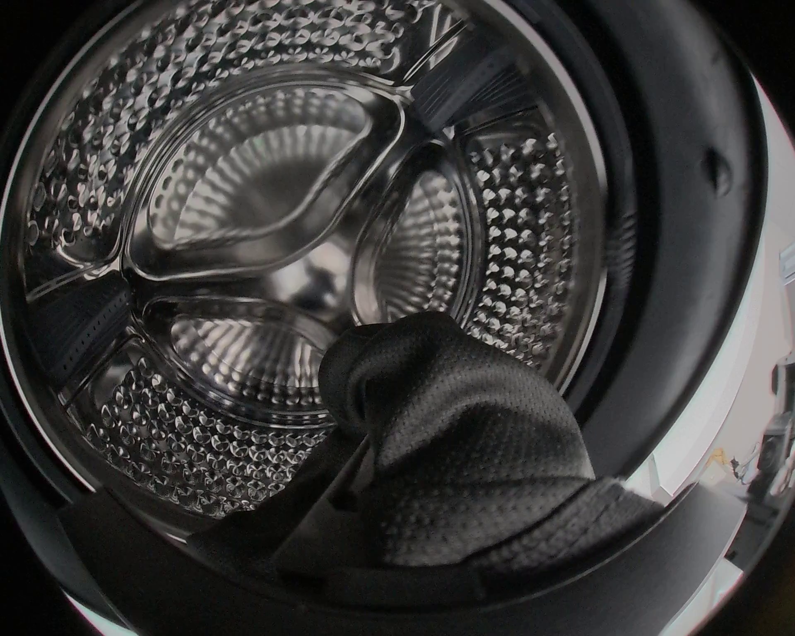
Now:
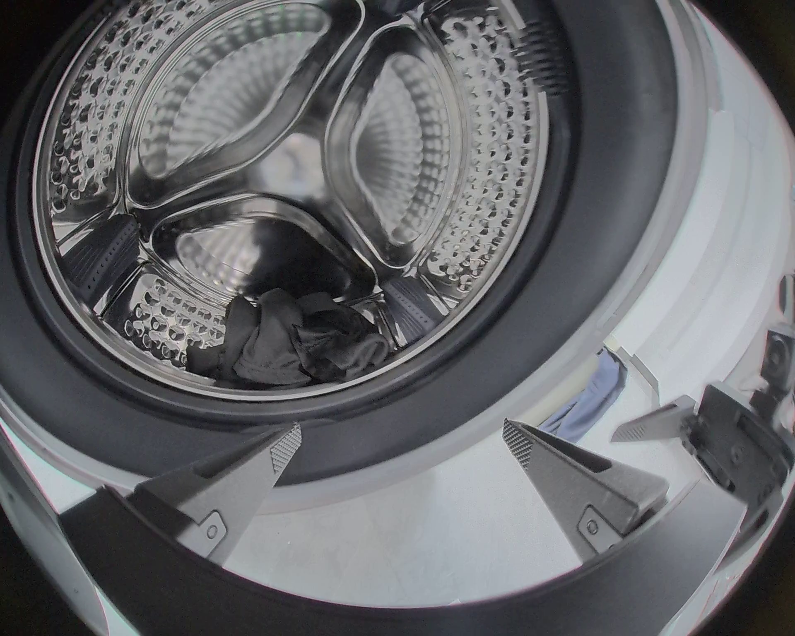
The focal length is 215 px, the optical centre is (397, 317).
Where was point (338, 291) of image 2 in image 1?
hidden
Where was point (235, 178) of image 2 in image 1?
[252, 276]
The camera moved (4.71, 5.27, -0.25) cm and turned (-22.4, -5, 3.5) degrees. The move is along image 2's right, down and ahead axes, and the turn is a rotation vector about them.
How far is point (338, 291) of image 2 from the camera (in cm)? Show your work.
Match in image 1: hidden, so can't triangulate
Depth ≈ 37.5 cm
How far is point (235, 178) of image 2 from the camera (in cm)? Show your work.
Match in image 1: (252, 276)
Lens distortion: too large to triangulate
Depth ≈ 18.9 cm
